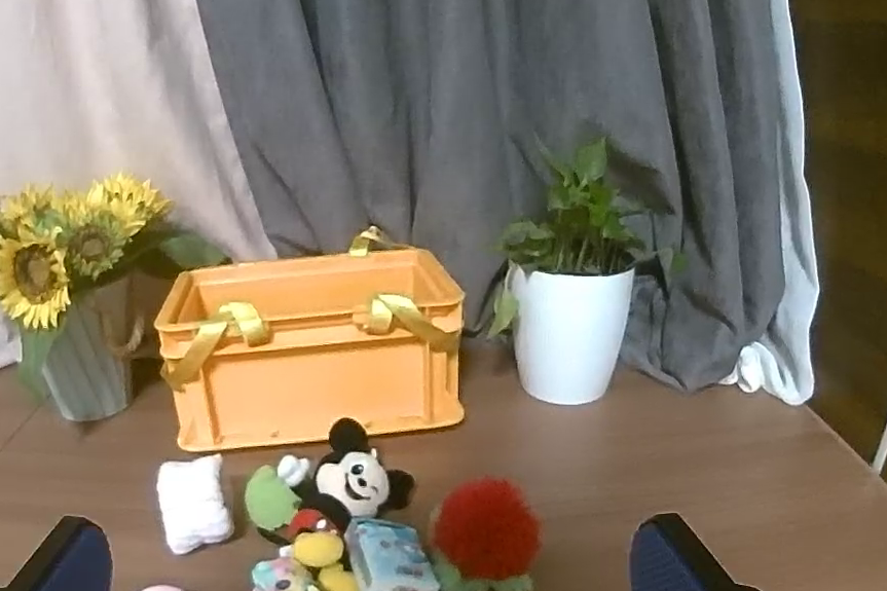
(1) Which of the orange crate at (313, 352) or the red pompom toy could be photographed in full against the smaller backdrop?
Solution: The red pompom toy.
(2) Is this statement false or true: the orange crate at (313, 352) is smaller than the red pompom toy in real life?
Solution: False.
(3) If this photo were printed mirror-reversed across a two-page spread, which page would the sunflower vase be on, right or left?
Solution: Right.
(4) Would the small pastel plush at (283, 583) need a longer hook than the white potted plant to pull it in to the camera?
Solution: No.
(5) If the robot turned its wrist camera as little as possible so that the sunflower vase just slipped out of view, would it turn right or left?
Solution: Right.
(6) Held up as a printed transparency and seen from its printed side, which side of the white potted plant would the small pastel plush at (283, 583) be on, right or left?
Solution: Left.
